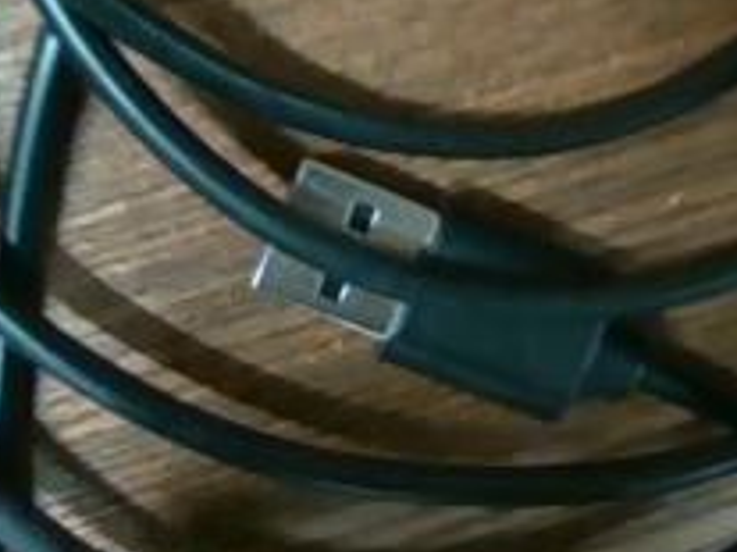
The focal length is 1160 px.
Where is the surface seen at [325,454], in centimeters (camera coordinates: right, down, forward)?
(-0.4, 1.6, 10.4)

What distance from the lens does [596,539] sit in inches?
4.42

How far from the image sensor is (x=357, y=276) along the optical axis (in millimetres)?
97

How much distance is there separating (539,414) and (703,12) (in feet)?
0.127

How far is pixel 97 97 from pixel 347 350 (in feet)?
0.102

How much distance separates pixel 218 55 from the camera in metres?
0.093

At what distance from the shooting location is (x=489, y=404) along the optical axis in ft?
0.353

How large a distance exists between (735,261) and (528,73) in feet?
0.084

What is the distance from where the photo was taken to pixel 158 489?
107 millimetres

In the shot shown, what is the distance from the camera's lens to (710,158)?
0.341 ft

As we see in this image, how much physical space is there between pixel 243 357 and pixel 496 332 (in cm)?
2.3

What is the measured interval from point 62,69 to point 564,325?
0.157ft

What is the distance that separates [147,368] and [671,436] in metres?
0.049

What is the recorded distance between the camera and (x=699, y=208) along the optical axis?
10.5 centimetres

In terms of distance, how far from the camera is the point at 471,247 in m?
0.102

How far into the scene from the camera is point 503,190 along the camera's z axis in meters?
0.103

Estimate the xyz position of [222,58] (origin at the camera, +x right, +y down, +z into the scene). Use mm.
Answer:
(-12, -18, 93)

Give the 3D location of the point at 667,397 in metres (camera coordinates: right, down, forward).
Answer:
(0.028, 0.011, 0.108)
